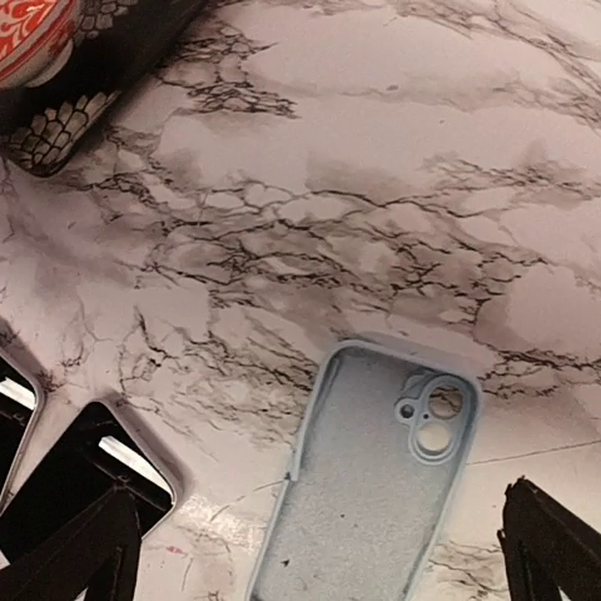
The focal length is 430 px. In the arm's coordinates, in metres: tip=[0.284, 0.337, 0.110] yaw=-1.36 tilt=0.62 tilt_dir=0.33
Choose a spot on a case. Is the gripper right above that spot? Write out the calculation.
Case: pixel (368, 487)
Spot straight below the gripper: (339, 443)
Gap right in the picture ≈ 0.014 m
Gap up in the picture ≈ -0.022 m
Picture right, in the arm's axes = (cos(yaw), sin(yaw)) = (cos(-1.36), sin(-1.36)) = (0.209, -0.978)
Picture up, in the arm's axes = (-sin(yaw), cos(yaw)) = (0.978, 0.209)
Move = gap right * picture right + gap up * picture up = 0.014 * (0.209, -0.978) + (-0.022) * (0.978, 0.209) = (-0.019, -0.018) m
Goal = tip + move = (0.284, 0.337) + (-0.019, -0.018) = (0.265, 0.319) m
Length of the move = sqrt((-0.019)^2 + (-0.018)^2) = 0.026 m
Lined up (within 0.02 m)? 0.026 >= 0.02, so no
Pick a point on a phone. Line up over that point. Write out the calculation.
Phone: pixel (95, 457)
Spot straight below the gripper: (339, 443)
Gap right in the picture ≈ -0.123 m
Gap up in the picture ≈ -0.012 m
Picture right, in the arm's axes = (cos(yaw), sin(yaw)) = (cos(-1.36), sin(-1.36)) = (0.209, -0.978)
Picture up, in the arm's axes = (-sin(yaw), cos(yaw)) = (0.978, 0.209)
Move = gap right * picture right + gap up * picture up = -0.123 * (0.209, -0.978) + (-0.012) * (0.978, 0.209) = (-0.037, 0.118) m
Goal = tip + move = (0.284, 0.337) + (-0.037, 0.118) = (0.247, 0.455) m
Length of the move = sqrt((-0.037)^2 + 0.118^2) = 0.124 m
Lined up to begin with (within 0.02 m)? 0.124 >= 0.02, so no
